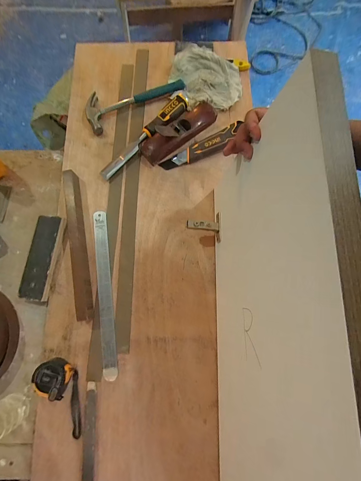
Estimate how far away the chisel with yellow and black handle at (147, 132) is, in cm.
55.8
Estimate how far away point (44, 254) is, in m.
0.486
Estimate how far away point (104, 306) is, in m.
0.488
